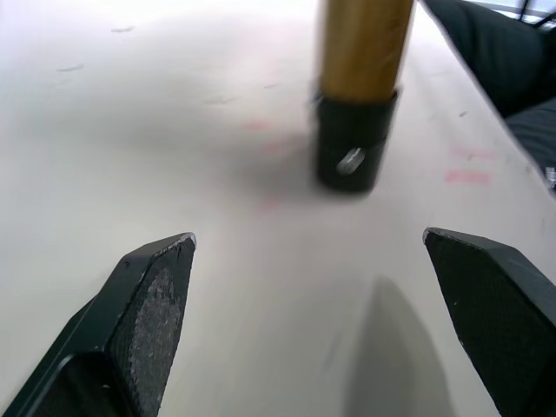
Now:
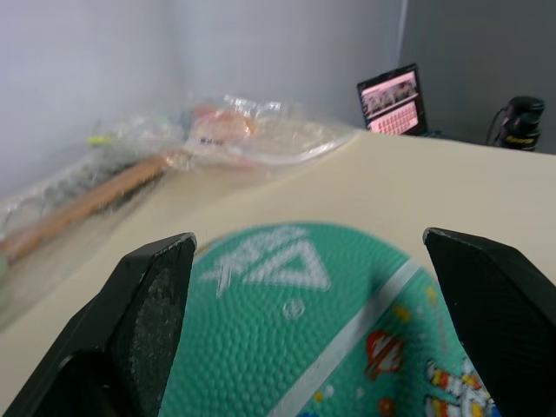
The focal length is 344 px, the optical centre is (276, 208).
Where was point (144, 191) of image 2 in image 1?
out of view
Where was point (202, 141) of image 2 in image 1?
out of view
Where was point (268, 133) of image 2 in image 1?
out of view
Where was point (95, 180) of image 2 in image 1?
out of view
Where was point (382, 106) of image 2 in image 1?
out of view
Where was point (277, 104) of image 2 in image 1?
out of view
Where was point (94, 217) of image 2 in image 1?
out of view
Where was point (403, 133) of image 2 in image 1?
out of view
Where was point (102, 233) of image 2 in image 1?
out of view
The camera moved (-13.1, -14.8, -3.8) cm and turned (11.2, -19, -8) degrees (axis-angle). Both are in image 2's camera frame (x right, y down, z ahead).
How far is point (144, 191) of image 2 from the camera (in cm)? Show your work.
Match in image 1: out of view, so can't triangulate
Depth by eye ~ 44.9 cm
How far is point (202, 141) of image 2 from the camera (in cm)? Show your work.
Match in image 1: out of view, so can't triangulate
Depth by eye ~ 50.1 cm
